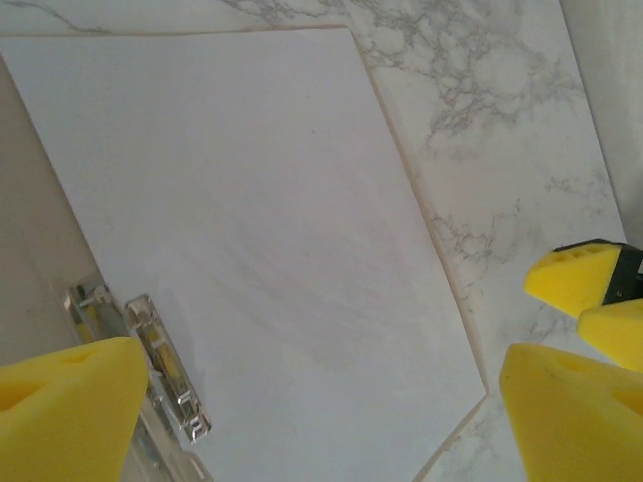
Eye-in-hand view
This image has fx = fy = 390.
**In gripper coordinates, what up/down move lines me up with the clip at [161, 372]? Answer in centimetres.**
down by 6.4 centimetres

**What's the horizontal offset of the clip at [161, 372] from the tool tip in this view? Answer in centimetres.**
left by 7.2 centimetres

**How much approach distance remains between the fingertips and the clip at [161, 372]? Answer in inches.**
about 2.1 inches

